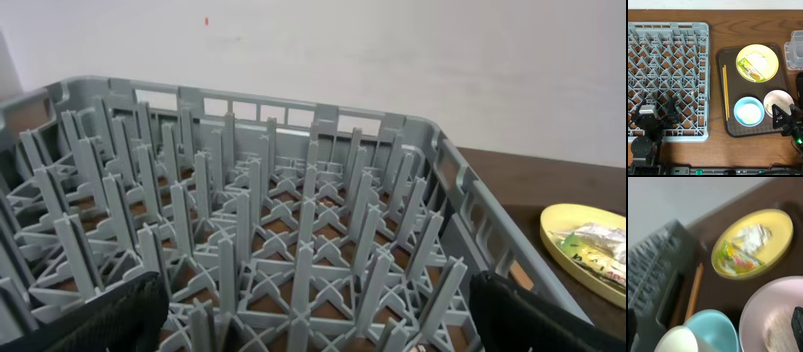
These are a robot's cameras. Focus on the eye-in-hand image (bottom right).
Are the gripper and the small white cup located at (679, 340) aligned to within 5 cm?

No.

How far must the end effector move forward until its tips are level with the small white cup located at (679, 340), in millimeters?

66

